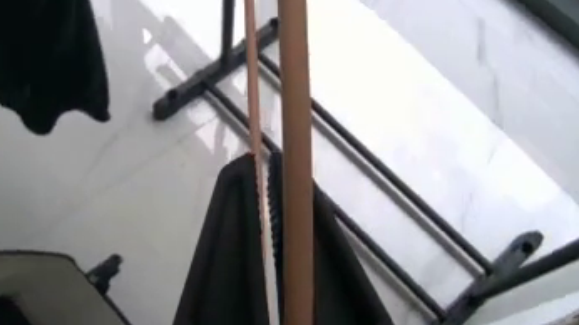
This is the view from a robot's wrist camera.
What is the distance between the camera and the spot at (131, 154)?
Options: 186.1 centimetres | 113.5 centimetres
113.5 centimetres
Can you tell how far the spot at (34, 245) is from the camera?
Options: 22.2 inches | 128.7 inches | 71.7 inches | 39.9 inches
39.9 inches
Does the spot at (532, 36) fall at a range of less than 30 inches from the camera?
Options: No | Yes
No
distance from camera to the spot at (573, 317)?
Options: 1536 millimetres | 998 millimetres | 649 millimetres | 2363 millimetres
649 millimetres
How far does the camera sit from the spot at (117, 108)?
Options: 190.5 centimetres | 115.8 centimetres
115.8 centimetres
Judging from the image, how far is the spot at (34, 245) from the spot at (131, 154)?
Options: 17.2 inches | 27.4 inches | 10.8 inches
10.8 inches
